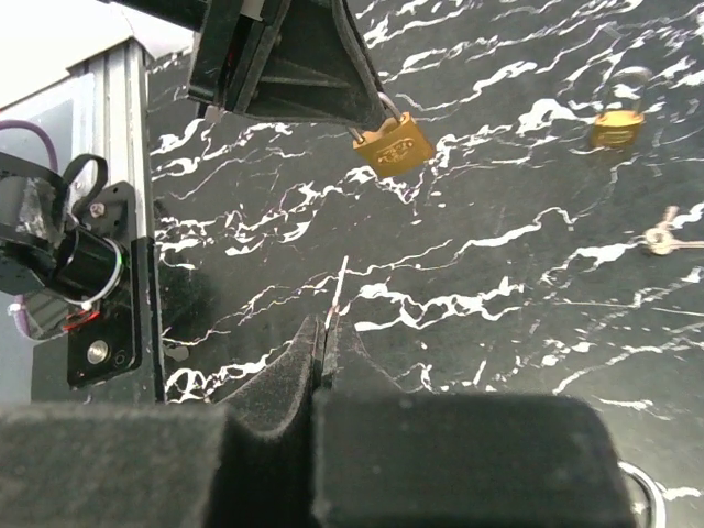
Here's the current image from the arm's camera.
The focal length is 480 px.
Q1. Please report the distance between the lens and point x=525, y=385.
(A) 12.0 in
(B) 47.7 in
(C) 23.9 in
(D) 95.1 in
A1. A

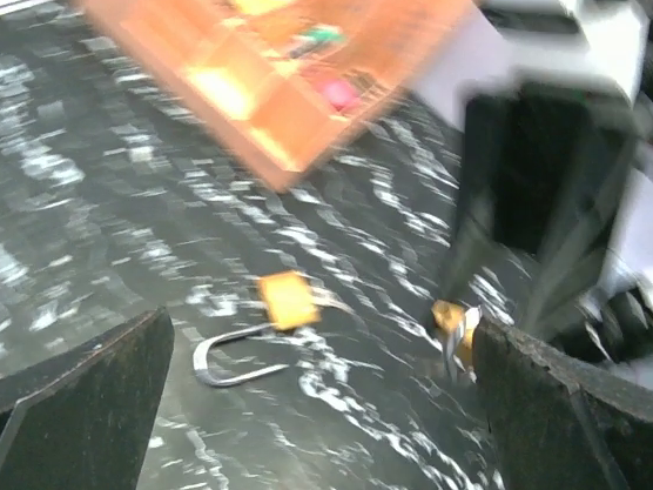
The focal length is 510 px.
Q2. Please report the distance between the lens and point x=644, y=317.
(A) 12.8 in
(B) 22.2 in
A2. B

